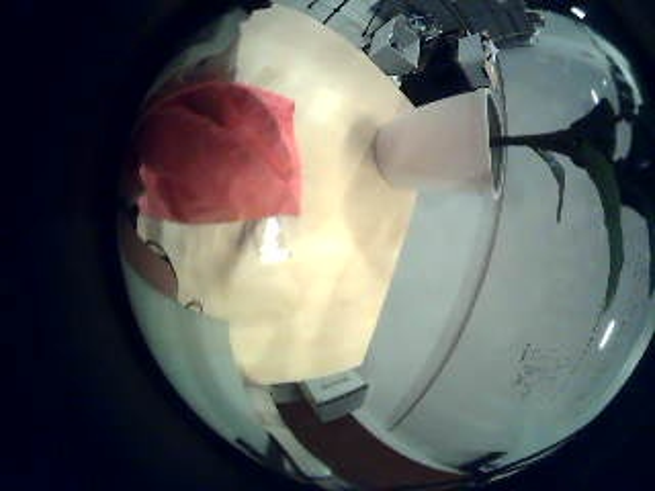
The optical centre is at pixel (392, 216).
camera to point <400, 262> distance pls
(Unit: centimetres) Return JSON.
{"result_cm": 89.9}

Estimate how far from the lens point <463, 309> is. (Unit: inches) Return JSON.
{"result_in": 24.2}

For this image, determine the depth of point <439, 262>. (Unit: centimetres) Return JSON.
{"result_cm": 75.6}

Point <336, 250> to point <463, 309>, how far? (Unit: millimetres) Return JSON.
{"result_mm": 672}

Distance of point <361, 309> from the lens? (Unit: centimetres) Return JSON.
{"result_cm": 33.3}

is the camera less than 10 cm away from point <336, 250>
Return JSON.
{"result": false}

